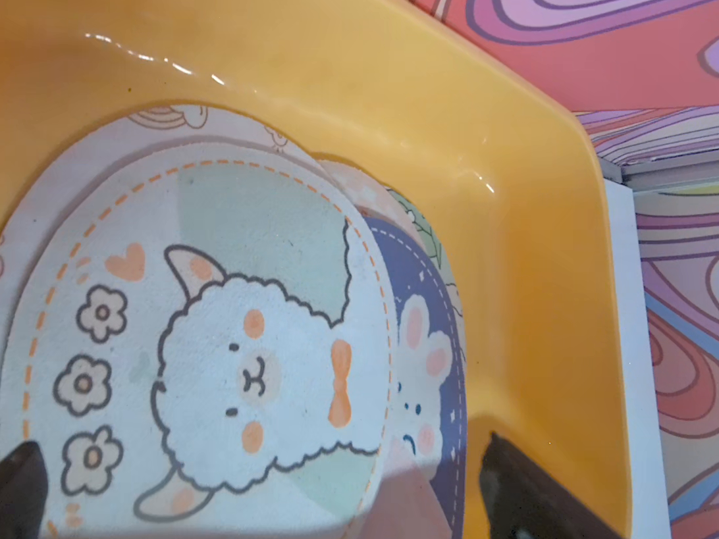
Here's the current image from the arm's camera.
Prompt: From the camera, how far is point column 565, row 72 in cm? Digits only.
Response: 37.0

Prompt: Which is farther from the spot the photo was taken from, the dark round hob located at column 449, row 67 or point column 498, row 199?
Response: No dark round hob in this image

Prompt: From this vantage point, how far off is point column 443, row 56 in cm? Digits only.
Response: 21.6

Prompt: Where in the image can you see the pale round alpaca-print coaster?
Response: column 207, row 349

